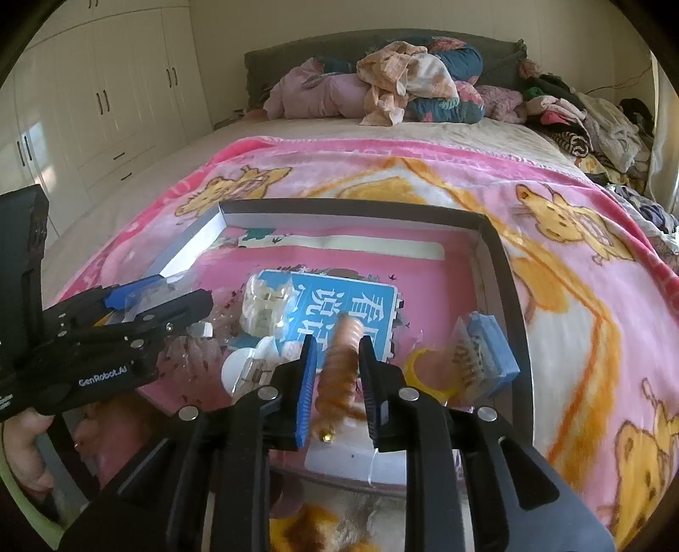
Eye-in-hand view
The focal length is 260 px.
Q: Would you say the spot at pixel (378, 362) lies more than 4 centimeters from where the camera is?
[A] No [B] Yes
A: B
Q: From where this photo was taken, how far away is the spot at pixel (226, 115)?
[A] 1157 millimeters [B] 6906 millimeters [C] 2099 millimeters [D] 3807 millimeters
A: C
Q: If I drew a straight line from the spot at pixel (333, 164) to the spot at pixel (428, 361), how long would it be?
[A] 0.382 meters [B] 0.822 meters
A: A
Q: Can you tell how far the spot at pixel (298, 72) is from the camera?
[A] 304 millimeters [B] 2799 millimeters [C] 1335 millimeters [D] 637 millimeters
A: C
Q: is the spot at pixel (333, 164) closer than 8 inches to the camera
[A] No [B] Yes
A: A
